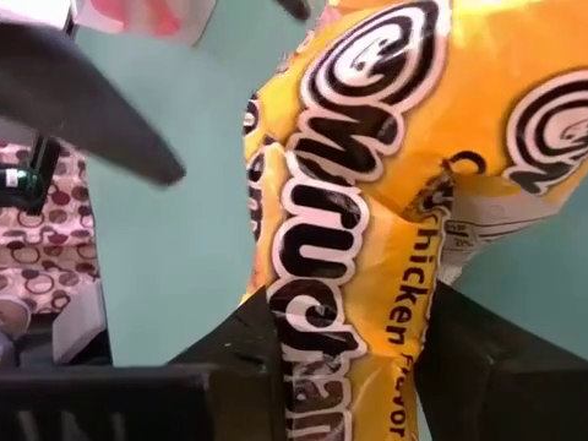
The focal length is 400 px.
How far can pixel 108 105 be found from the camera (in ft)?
0.383

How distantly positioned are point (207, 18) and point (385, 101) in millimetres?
249

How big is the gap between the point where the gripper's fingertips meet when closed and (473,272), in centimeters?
3.8

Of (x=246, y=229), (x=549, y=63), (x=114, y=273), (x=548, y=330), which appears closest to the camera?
(x=549, y=63)

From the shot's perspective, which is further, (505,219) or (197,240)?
(197,240)

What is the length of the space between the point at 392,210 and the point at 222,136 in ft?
0.622

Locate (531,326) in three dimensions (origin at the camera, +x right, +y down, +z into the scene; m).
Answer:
(0.065, 0.029, 0.106)

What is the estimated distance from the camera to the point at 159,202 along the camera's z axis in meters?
0.308

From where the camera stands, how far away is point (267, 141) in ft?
0.242

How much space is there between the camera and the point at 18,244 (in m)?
2.443

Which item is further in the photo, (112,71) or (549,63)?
(112,71)

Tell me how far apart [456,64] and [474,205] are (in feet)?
0.088

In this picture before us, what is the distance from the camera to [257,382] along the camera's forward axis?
5.2 cm

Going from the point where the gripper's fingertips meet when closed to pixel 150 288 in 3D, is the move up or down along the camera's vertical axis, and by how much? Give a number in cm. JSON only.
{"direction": "down", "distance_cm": 3.2}

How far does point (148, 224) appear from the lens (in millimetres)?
320

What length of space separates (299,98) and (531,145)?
3.9 cm

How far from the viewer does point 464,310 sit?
0.250 feet

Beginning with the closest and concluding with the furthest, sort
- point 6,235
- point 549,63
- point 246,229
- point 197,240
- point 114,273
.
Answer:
point 549,63 → point 246,229 → point 197,240 → point 114,273 → point 6,235

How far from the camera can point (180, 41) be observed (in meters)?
0.284

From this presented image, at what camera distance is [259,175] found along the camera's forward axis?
0.075 m

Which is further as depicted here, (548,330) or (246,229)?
(246,229)

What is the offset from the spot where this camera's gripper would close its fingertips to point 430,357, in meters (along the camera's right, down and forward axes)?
(0.010, 0.010, -0.026)

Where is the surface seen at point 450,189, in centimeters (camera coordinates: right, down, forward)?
(2.7, -0.5, 6.8)

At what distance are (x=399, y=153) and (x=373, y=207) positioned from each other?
0.010 m

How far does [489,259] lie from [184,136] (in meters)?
0.228

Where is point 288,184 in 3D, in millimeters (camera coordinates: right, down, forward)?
(-1, -6, 71)

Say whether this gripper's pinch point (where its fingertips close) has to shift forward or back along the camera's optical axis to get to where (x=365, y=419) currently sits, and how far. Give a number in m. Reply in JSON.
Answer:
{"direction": "back", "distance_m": 0.032}
